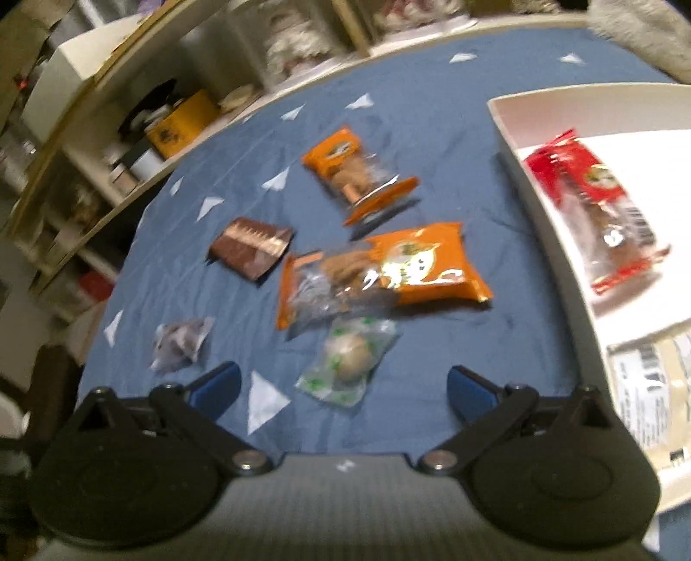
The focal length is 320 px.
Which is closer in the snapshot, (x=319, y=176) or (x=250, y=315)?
(x=250, y=315)

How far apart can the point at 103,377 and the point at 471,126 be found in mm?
460

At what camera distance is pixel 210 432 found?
65mm

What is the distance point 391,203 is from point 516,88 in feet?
0.711

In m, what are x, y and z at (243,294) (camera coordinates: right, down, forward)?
(-0.085, 0.001, 0.259)

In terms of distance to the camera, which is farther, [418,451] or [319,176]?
[319,176]

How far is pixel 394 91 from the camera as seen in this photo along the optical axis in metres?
0.339

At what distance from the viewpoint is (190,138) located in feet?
2.026

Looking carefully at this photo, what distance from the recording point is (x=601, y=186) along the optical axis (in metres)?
0.141

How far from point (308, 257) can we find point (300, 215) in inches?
3.00

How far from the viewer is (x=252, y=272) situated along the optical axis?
0.259 metres

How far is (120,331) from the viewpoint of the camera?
294mm

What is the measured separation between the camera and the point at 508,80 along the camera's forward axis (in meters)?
0.272

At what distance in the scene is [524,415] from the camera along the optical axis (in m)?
0.071

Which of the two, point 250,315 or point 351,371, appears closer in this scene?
point 351,371

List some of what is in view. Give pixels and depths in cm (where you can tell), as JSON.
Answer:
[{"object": "white box", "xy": [518, 142]}, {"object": "brown bar", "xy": [249, 250], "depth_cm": 27.0}, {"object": "small grey wrapped candy", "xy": [181, 341], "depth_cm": 22.8}, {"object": "red snack pack", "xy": [600, 203], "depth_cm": 13.6}, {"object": "labelled parcel", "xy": [647, 388]}, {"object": "green-and-clear wrapped round snack", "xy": [349, 366]}]

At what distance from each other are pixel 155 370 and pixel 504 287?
284mm

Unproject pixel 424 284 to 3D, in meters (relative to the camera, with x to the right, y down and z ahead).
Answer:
(0.045, -0.005, 0.179)
